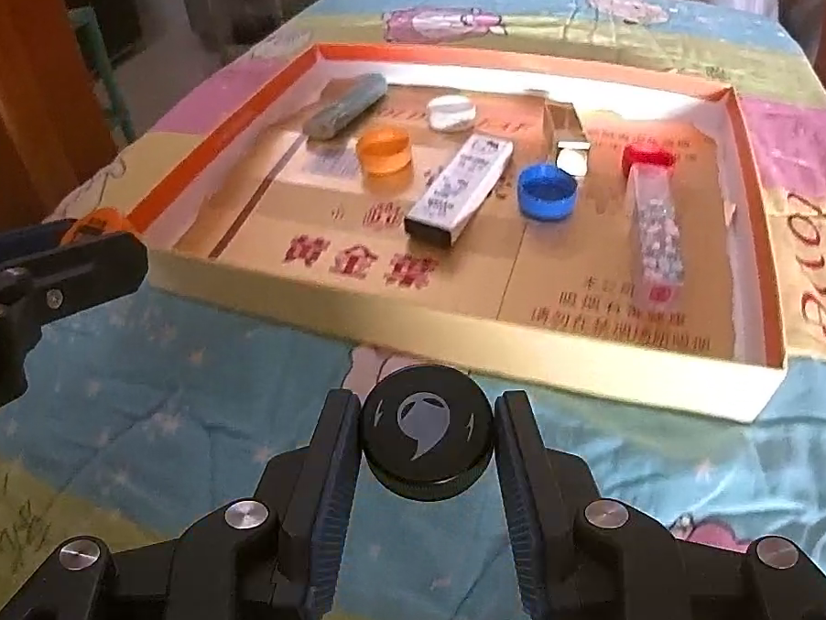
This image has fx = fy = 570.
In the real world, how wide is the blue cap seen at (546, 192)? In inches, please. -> Around 1.2 in
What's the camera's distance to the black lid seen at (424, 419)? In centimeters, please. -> Around 11.8 cm
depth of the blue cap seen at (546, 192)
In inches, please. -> Around 10.9 in
